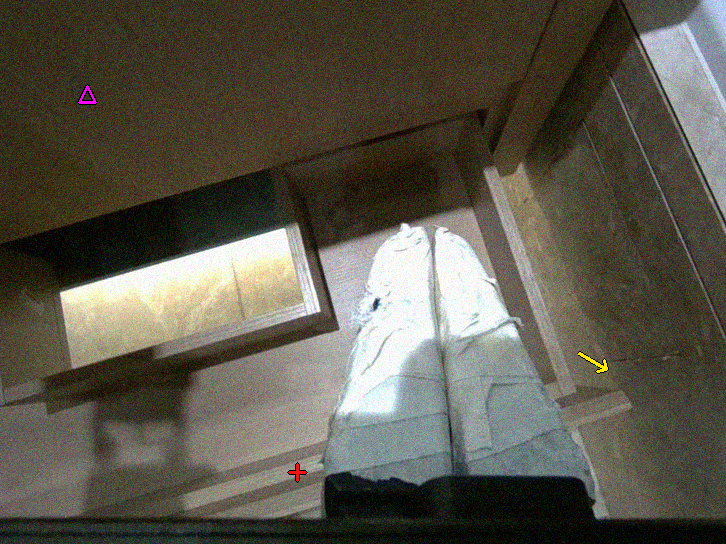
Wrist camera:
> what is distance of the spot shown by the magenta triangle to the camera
Estimated at 0.357m.
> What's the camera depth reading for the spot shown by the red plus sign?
The camera is 0.568m from the spot shown by the red plus sign.
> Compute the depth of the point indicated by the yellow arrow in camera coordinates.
About 0.689m from the camera.
